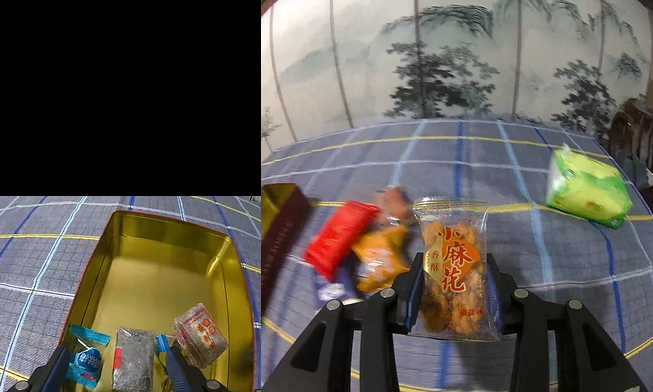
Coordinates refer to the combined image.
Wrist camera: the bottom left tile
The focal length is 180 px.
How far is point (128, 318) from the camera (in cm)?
20.1
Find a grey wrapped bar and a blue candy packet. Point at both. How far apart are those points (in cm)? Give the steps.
Grey wrapped bar: at (133, 360), depth: about 15.0 cm
Blue candy packet: at (86, 360), depth: about 14.8 cm
Gap across the image: about 4.1 cm
Depth gap = 15.0 - 14.8 = 0.2 cm
Distance = sqrt(gap across the image^2 + depth gap^2) = sqrt(4.1^2 + 0.2^2) = 4.1 cm
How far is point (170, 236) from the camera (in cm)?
24.3
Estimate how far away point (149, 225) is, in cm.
23.3
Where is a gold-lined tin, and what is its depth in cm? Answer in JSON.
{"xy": [177, 232], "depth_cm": 23.2}
